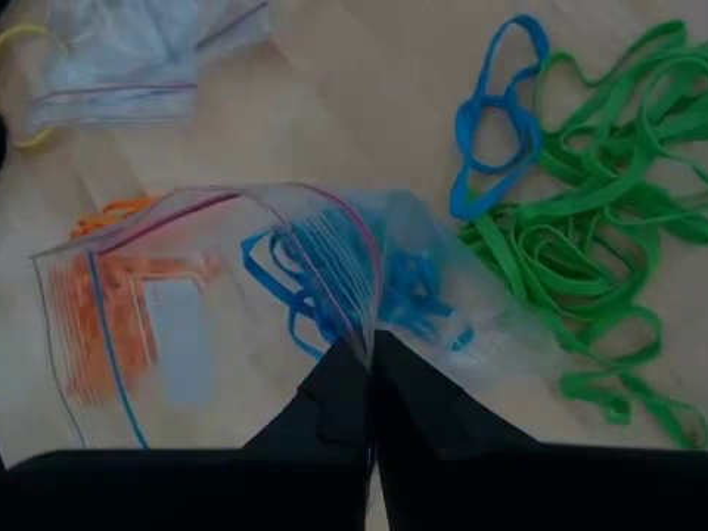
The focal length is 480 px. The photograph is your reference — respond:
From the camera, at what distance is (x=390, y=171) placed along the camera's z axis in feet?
0.839

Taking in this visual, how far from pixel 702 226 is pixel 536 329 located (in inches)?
2.97

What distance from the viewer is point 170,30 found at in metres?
0.306

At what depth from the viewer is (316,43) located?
0.897ft

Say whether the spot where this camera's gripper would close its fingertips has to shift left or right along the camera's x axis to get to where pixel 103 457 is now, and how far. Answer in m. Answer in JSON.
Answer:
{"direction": "left", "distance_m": 0.021}

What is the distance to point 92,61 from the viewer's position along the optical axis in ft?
1.089

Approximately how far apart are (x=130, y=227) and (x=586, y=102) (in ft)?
0.904

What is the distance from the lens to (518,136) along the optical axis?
23.1 centimetres

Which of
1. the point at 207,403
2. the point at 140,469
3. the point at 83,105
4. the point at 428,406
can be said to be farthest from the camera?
the point at 83,105

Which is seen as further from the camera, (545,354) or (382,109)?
(382,109)

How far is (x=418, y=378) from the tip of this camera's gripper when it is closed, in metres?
0.033

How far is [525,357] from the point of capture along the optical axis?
0.750ft

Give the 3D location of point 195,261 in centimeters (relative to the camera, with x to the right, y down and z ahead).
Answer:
(-10.1, -0.2, 30.0)

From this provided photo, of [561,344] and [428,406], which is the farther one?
[561,344]

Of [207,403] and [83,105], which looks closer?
[207,403]

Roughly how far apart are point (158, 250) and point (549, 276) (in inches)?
9.24

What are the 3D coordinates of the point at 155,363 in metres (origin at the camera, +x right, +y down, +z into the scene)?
(-0.132, 0.065, 0.310)

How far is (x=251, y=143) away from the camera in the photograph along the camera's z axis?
28.7 cm

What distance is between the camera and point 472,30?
24.2cm

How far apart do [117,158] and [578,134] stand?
28.9 cm

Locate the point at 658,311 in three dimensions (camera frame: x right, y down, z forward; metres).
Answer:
(0.128, 0.020, 0.211)

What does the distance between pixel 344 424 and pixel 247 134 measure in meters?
0.256

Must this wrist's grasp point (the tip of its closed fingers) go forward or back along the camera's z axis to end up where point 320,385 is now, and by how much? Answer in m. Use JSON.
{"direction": "back", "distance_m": 0.035}

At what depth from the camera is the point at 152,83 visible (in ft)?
1.027

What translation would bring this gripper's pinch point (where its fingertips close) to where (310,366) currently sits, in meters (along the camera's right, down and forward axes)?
(-0.027, 0.038, 0.160)

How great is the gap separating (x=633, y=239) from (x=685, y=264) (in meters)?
0.023

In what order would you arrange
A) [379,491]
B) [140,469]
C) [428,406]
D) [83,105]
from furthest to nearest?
[83,105] > [379,491] > [428,406] > [140,469]
